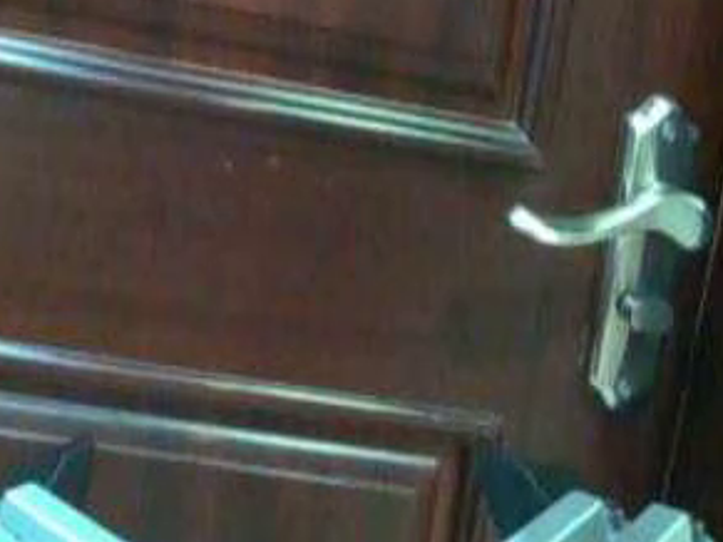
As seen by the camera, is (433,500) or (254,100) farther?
(433,500)

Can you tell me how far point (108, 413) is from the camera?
513mm

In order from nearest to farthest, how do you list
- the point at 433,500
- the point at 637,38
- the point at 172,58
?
the point at 172,58
the point at 637,38
the point at 433,500

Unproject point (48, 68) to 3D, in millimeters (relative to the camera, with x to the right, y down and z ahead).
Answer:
(-186, -90, 459)

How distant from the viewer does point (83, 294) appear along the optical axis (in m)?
0.493

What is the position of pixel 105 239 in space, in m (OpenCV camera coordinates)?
(-0.158, -0.014, 0.488)

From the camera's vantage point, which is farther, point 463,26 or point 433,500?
point 433,500

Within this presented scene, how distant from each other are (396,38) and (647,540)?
36.3cm

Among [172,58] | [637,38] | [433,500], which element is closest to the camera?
[172,58]

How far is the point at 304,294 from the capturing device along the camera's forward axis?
0.521 meters

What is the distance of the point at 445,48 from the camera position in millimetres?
504

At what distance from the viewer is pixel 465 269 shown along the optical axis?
537 mm

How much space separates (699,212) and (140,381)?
0.346 metres

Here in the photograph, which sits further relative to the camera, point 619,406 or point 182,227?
point 619,406

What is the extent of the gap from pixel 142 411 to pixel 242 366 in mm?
68

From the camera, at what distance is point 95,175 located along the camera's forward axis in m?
0.478

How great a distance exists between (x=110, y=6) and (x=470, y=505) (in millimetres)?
339

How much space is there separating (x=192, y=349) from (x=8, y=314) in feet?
0.382

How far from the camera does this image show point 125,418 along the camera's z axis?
20.35 inches

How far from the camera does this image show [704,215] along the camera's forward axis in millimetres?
507

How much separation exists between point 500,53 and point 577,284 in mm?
126

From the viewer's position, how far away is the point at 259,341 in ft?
1.713

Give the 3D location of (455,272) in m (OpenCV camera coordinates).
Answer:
(0.058, 0.000, 0.536)
